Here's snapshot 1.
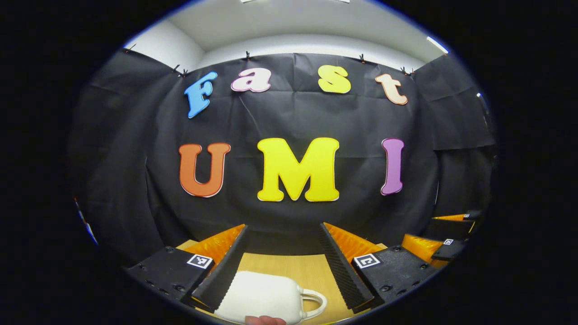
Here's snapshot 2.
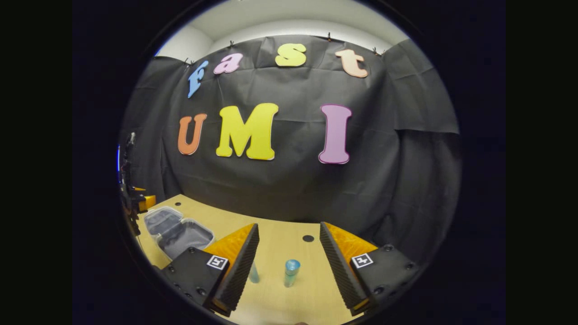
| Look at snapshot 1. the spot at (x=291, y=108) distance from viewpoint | 57.7 centimetres. |
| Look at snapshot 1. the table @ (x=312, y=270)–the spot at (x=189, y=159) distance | 78.8 centimetres. |
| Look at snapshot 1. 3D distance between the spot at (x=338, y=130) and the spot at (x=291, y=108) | 22.9 centimetres. |
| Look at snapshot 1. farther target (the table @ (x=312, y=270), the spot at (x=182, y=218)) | The spot at (x=182, y=218). |
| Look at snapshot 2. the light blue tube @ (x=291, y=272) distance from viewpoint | 29.7 centimetres. |
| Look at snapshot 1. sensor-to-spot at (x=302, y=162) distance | 54.8 centimetres. |
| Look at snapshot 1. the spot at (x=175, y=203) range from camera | 54.5 centimetres. |
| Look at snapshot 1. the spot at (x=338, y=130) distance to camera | 55.7 centimetres. |
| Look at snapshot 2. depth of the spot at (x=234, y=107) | 71.2 centimetres. |
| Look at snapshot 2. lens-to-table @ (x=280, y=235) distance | 65.9 centimetres. |
